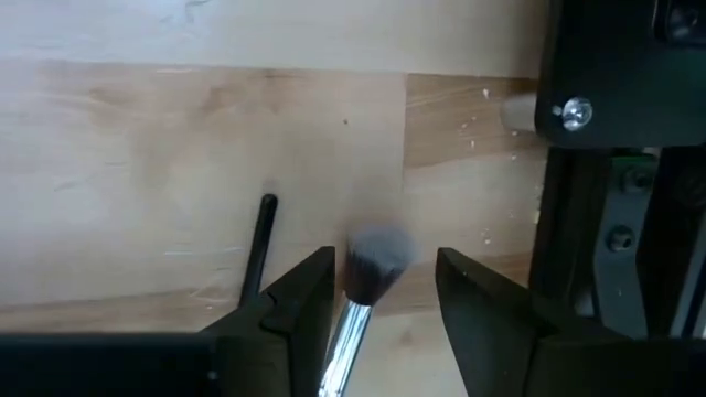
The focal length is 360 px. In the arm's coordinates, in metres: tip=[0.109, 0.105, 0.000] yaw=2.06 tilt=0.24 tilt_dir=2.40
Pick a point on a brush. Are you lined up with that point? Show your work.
Brush: pixel (381, 247)
Where the gripper would land: (373, 240)
Gap right in the image ≈ 0.002 m
Gap up in the image ≈ -0.002 m
Image right, in the arm's axes = (cos(yaw), sin(yaw)) = (cos(2.06), sin(2.06)) = (-0.470, 0.883)
Image up, in the arm's axes = (-sin(yaw), cos(yaw)) = (-0.883, -0.470)
Move = gap right × image right + gap up × image up = 0.002 × (-0.470, 0.883) + (-0.002) × (-0.883, -0.470) = (0.001, 0.003) m
New position = tip + move = (0.109, 0.105) + (0.001, 0.003) = (0.110, 0.108) m
Length of the move = √(0.001² + 0.003²) = 0.003 m
Lined up (within 0.02 m)? 0.003 < 0.02, so yes
